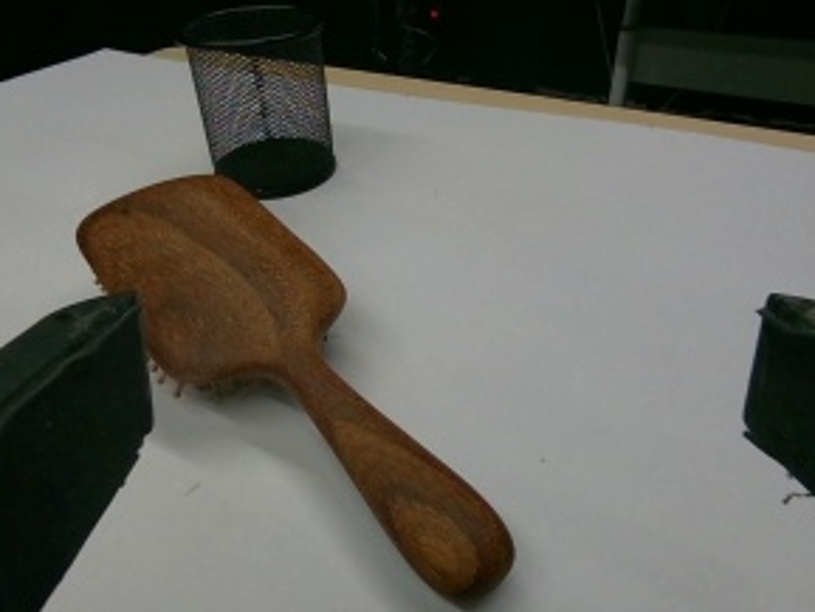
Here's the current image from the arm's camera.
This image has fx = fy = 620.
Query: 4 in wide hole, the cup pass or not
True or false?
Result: True.
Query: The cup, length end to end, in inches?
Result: 5 in.
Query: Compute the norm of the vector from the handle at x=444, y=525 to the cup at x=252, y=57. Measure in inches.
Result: 11 in.
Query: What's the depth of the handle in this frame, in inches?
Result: 7 in.
